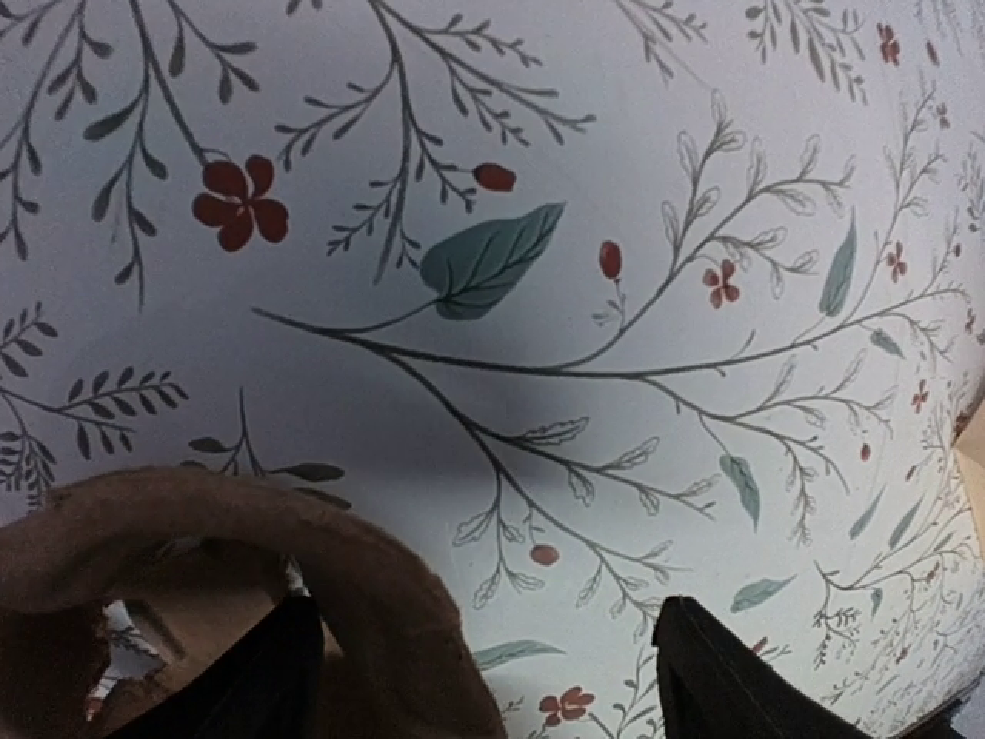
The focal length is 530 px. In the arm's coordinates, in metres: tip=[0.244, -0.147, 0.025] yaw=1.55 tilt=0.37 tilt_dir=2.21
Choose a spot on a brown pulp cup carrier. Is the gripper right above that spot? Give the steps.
Brown pulp cup carrier: at (402, 676)
Where the gripper would land: (459, 562)
Gap right in the image ≈ -0.017 m
Gap up in the image ≈ -0.027 m
Image right, in the arm's axes = (cos(yaw), sin(yaw)) = (cos(1.55), sin(1.55)) = (0.021, 1.000)
Image up, in the arm's axes = (-sin(yaw), cos(yaw)) = (-1.000, 0.021)
Move = gap right · image right + gap up · image up = -0.017 · (0.021, 1.000) + (-0.027) · (-1.000, 0.021) = (0.027, -0.018) m
Target = tip + move = (0.244, -0.147) + (0.027, -0.018) = (0.271, -0.165) m
Distance to move = √(0.027² + (-0.018)²) = 0.032 m
Lined up (within 0.02 m)? 0.032 ≥ 0.02, so no
